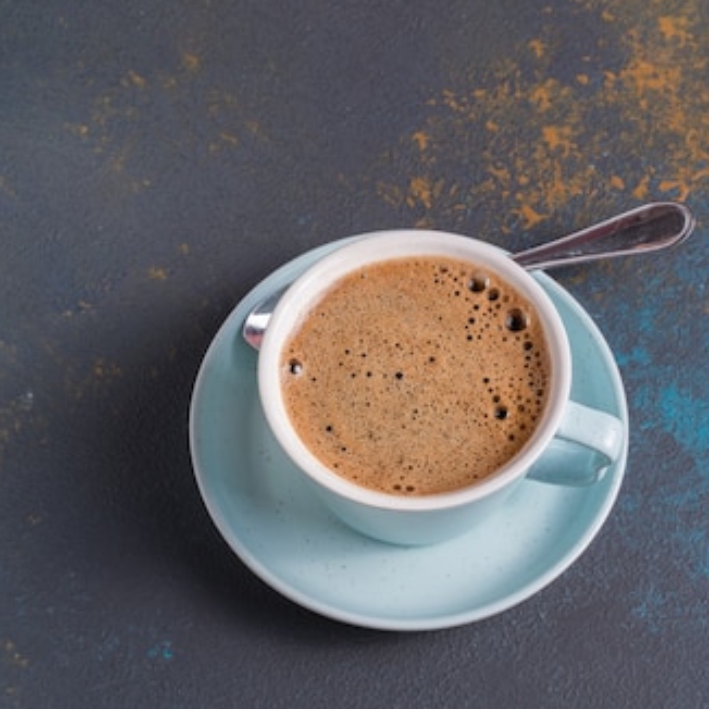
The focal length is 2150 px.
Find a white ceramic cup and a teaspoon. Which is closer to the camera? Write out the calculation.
White ceramic cup: at (457, 510), depth ≈ 61.7 cm
Teaspoon: at (562, 251), depth ≈ 69.6 cm
Depths: 61.7 < 69.6
Closer: white ceramic cup
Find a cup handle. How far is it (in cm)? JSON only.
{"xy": [581, 449], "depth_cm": 62.6}
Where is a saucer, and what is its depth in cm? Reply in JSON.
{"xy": [364, 562], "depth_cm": 66.1}
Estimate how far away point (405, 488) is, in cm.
62.6
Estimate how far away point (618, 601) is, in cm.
68.7
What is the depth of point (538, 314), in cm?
62.6
